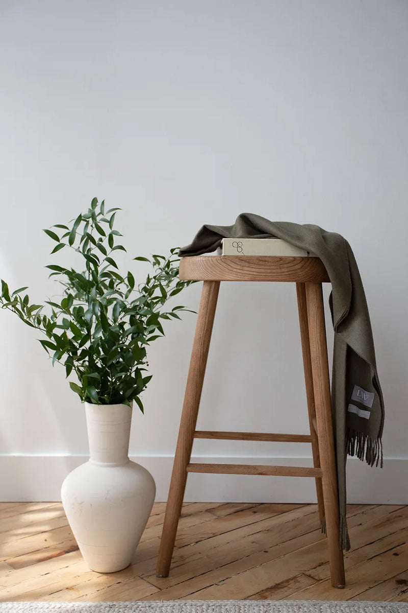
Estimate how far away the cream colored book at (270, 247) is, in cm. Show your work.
Opposite edges: (221, 250), (306, 252)
Actual size: about 17.6 cm
Size in pixels = sqrt((306 - 221)^2 + (252 - 250)^2) = 85 px
Focal length: about 540 px
Depth = focal length * actual size / size in pixels = 540 * 17.6 / 85 = 111.8 cm
